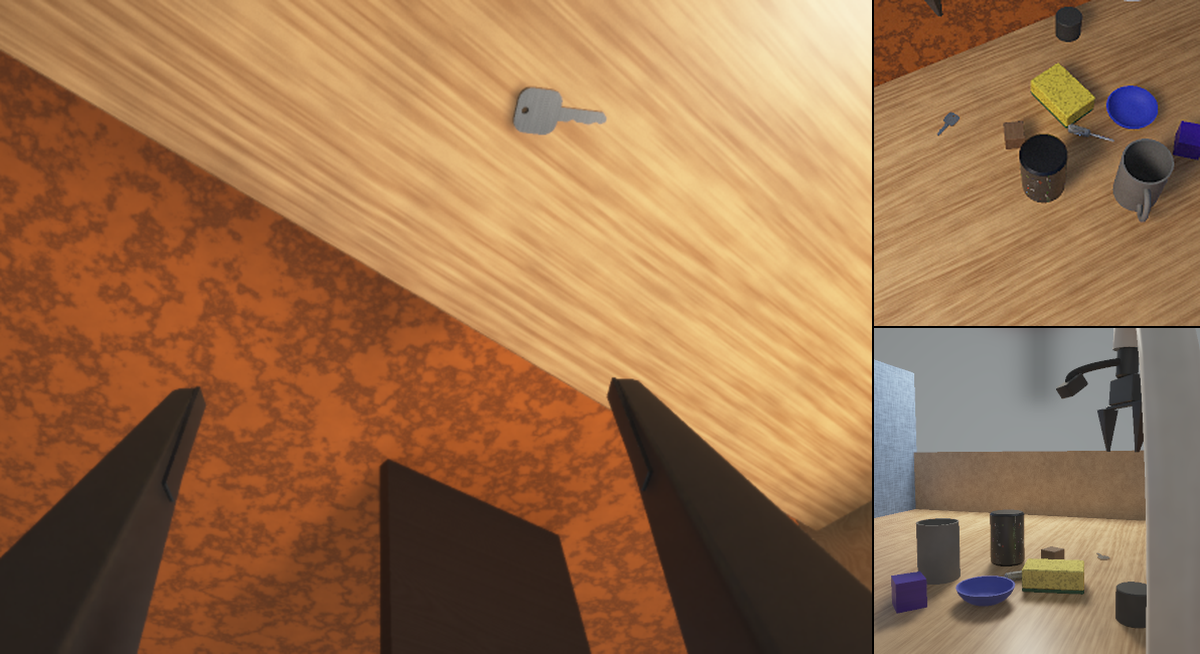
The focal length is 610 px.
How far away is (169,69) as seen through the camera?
0.32 m

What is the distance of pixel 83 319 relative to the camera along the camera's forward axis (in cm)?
129.7

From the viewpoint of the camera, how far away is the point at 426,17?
0.31 meters

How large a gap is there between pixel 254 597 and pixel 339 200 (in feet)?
6.53

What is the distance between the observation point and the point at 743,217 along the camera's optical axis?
0.40m

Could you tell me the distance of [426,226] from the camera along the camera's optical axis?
0.38m

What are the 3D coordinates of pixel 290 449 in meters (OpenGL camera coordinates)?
(-0.383, -0.325, -1.595)

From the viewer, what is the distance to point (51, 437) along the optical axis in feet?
4.93

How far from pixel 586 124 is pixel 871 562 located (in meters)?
0.51

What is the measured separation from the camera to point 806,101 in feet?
1.17

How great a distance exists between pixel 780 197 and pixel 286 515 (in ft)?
5.39

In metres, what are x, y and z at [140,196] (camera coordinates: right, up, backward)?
(-0.564, 0.250, -1.140)

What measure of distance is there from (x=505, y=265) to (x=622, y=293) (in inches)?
3.47

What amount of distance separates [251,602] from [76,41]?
6.826 feet

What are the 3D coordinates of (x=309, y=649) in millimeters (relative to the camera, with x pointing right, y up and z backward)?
(-474, -1198, -2251)

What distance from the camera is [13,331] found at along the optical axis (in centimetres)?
130.2

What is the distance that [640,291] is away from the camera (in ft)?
1.41
